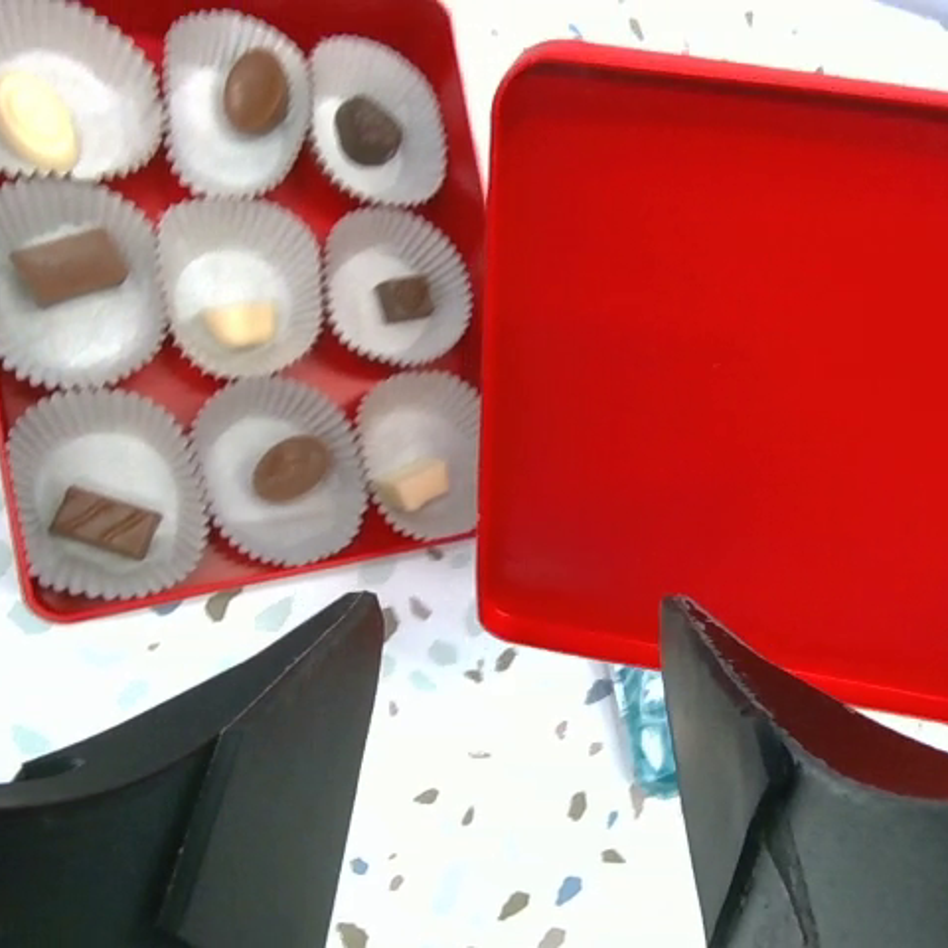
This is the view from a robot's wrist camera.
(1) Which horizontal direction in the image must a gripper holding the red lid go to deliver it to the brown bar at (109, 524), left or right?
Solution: left
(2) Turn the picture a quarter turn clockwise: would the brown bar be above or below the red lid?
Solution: above
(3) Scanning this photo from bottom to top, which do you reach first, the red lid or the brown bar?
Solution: the brown bar
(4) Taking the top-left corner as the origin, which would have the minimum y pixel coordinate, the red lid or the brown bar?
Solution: the red lid
